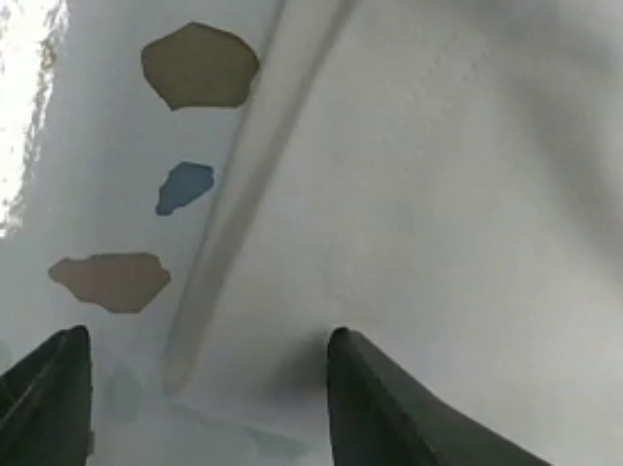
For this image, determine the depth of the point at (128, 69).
14.6 cm
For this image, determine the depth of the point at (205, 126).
15.0 cm
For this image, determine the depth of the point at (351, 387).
12.9 cm
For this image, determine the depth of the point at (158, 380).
16.3 cm
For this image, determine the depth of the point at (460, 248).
15.6 cm
